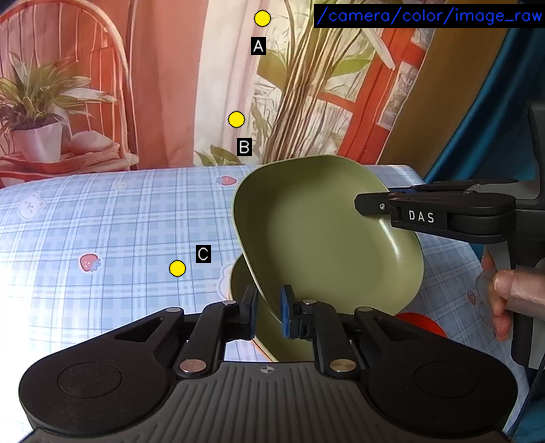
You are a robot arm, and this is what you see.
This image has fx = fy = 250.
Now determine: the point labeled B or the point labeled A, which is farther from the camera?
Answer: the point labeled B
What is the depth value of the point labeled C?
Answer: about 254 mm
